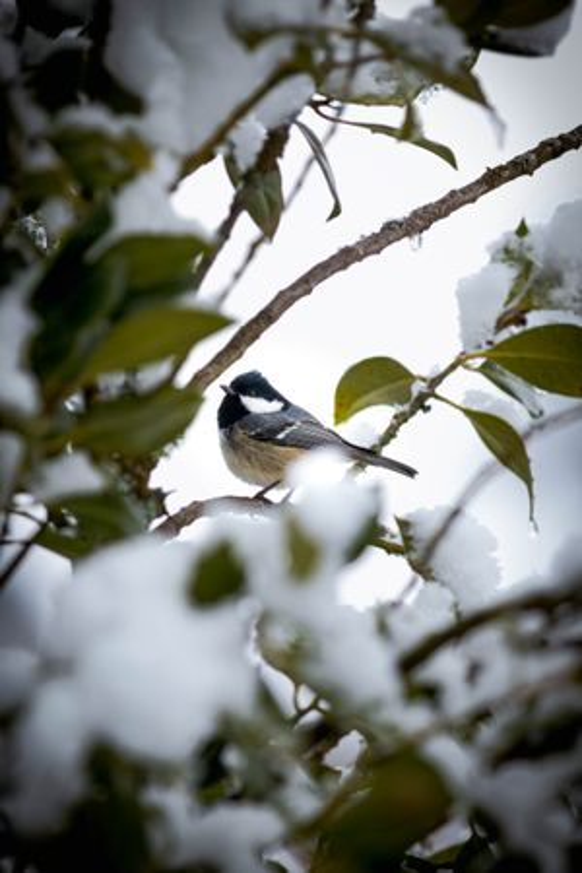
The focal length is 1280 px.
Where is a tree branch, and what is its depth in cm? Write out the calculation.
Position in the image: (210, 511)
Opposite edges: (152, 528), (270, 501)
Size in the image = sqrt((270 - 152)**2 + (528 - 501)**2) = 121 px
True size ~ 7.0 cm
Distance from the camera = focal length * true size / size in the image = 1280 * 7.0 / 121 = 74.0 cm
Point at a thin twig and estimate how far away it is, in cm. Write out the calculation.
Position in the image: (260, 235)
Opposite edges: (216, 305), (342, 107)
Size in the image = sqrt((342 - 216)**2 + (305 - 107)**2) = 235 px
True size ~ 10.8 cm
Distance from the camera = focal length * true size / size in the image = 1280 * 10.8 / 235 = 58.8 cm
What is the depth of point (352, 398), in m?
0.69
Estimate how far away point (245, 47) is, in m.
0.53
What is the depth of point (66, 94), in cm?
55.7
